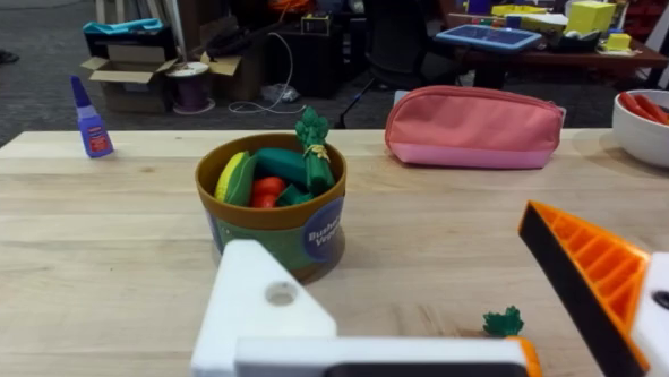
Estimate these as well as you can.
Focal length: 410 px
(1) Estimate the camera's range to the bucket at [275, 213]. Roughly is fine. Tell me briefly.
Solution: Around 0.34 m.
(2) So how far away from us is pixel [63, 328] in this picture? Roughly is fine. Tell me briefly.
Solution: I'd estimate 0.35 m.
(3) I want to know how far the blue-purple bottle at [89, 120] is from the camera. Roughly is fine. Tell me briefly.
Solution: The blue-purple bottle at [89, 120] sits about 0.58 m away.
